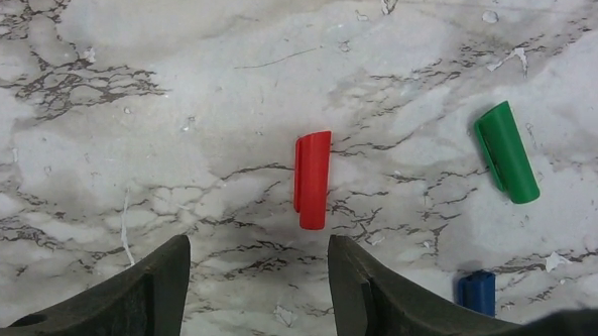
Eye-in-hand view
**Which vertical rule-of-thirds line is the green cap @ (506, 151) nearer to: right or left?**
Right

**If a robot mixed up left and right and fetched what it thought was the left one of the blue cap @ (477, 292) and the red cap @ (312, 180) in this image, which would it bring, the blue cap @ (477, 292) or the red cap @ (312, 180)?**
The blue cap

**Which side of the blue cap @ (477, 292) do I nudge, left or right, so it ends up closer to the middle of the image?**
Right

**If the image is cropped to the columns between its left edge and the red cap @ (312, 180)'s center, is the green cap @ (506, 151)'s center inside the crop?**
No

